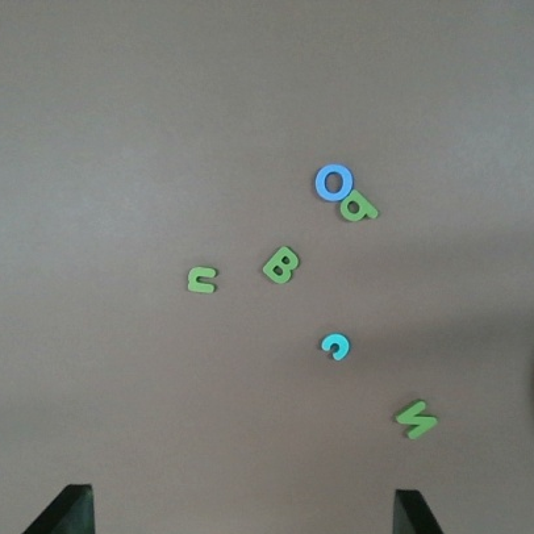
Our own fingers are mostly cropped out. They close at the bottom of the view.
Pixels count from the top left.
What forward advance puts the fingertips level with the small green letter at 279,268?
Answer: 0.323m
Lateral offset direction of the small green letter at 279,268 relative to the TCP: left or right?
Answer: right
